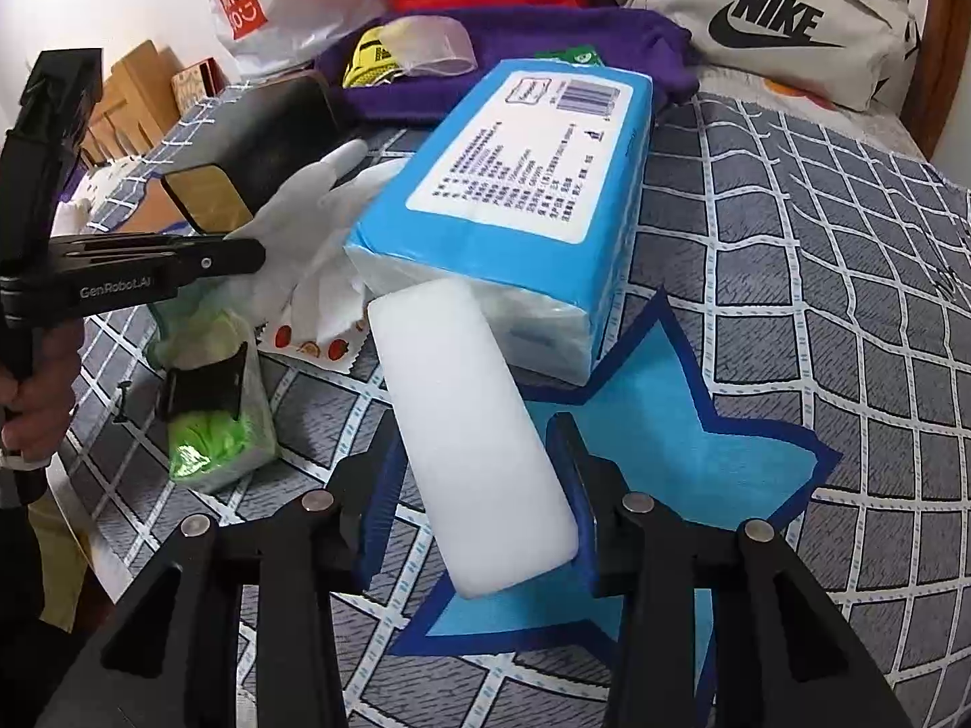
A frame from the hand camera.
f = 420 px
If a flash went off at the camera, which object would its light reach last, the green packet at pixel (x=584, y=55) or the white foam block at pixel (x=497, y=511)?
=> The green packet.
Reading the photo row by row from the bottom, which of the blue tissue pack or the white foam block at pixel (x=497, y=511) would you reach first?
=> The white foam block.
